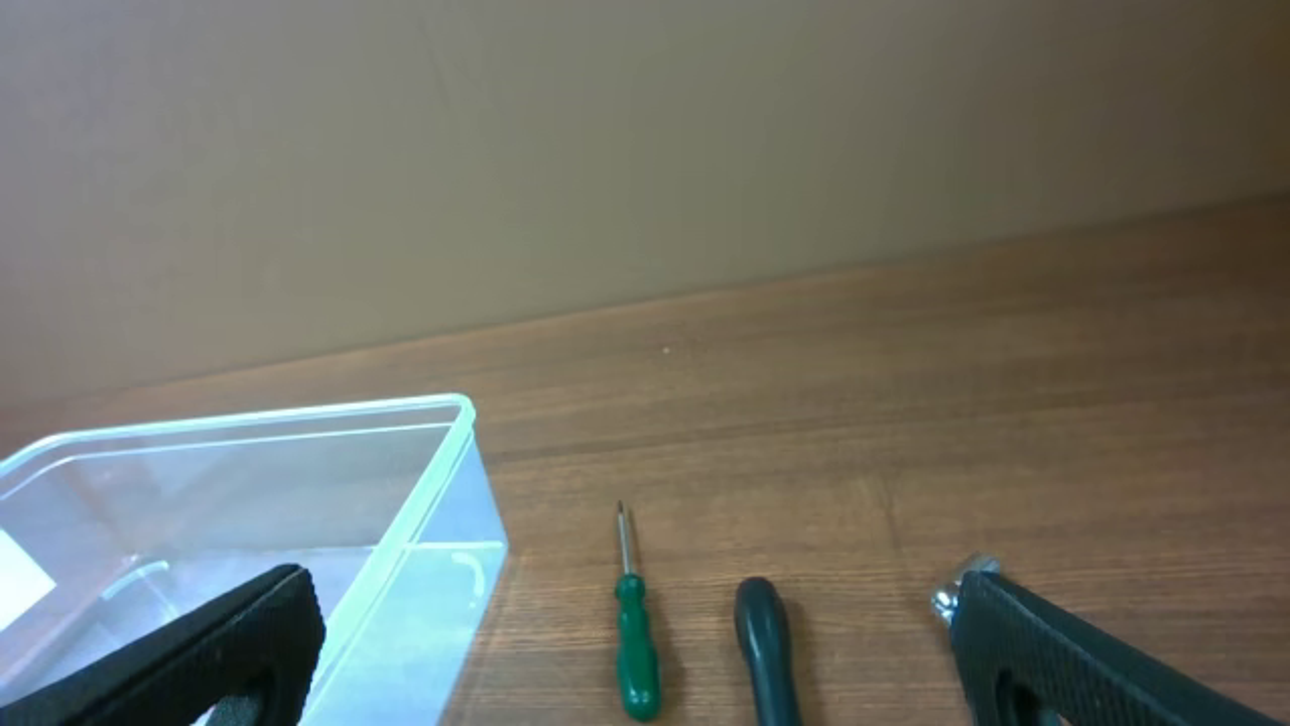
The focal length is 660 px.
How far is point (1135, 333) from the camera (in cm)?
43.1
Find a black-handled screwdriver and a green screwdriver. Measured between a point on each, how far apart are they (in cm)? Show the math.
Black-handled screwdriver: pixel (758, 606), depth ≈ 28.8 cm
Green screwdriver: pixel (637, 656), depth ≈ 28.1 cm
Offset across the image ≈ 5.7 cm
Depth offset = 28.8 − 28.1 = 0.7 cm
Straight-line distance = √(offset across the image² + depth offset²) = √(5.7² + 0.7²) = 5.7 cm
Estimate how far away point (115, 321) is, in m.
0.70
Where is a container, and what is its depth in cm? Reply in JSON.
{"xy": [154, 511], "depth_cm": 41.4}
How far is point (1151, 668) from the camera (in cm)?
6.5
